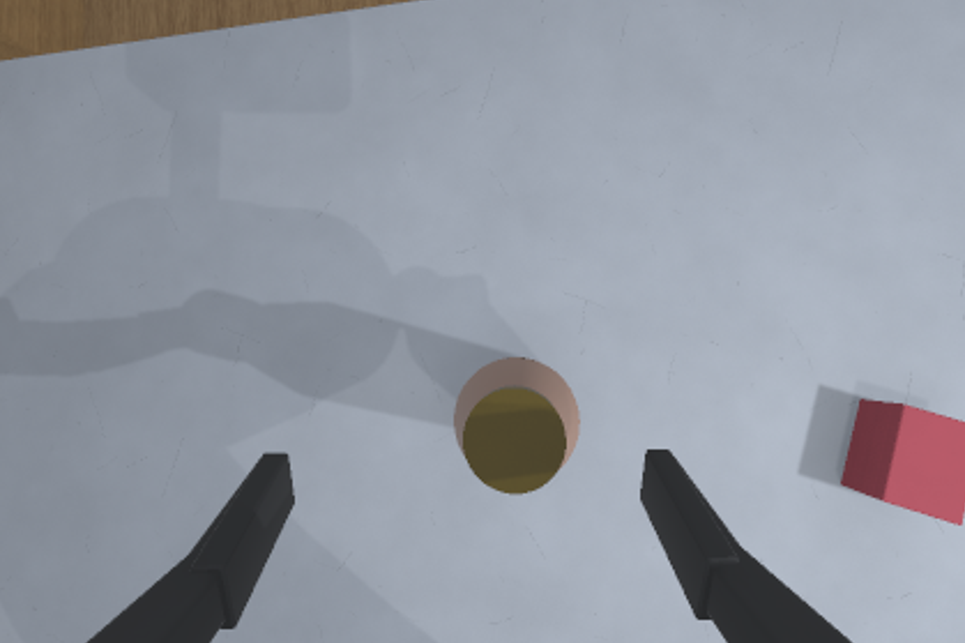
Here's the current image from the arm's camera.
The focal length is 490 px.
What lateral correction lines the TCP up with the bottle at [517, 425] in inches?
The lateral shift required before the jaws line up with the bottle at [517, 425] is 0.5 inches to the right.
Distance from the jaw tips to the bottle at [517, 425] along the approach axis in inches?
The forward distance from the fingertips along the approach axis to the bottle at [517, 425] is 0.9 inches.
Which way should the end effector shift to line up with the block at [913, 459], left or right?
The block at [913, 459] is positioned to the gripper's right.
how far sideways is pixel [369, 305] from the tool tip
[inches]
To line the gripper up with pixel [369, 305], it needs to move 2.4 inches to the left.
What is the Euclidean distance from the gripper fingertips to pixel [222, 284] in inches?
Distance from the fingertips to pixel [222, 284]: 10.1 inches.
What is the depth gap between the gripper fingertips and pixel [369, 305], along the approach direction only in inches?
The forward distance from the fingertips along the approach axis to pixel [369, 305] is 7.4 inches.
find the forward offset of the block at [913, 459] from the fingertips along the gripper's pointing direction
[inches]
Measured along the approach axis, the fingertips are short of the block at [913, 459] by 3.8 inches.
